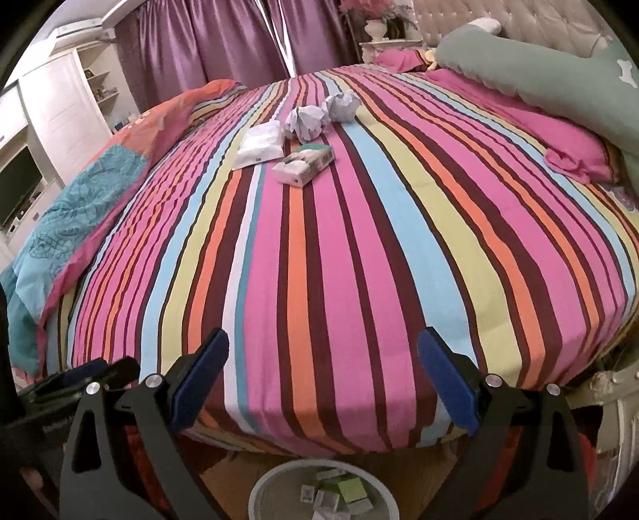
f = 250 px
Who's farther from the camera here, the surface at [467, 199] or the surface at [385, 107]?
The surface at [385, 107].

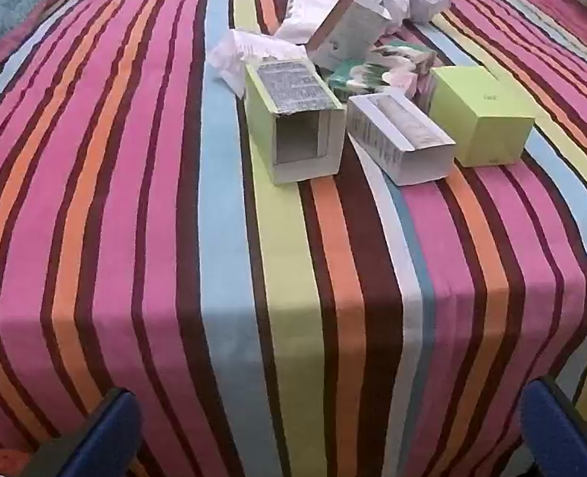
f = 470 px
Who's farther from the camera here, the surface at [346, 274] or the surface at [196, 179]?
The surface at [196, 179].

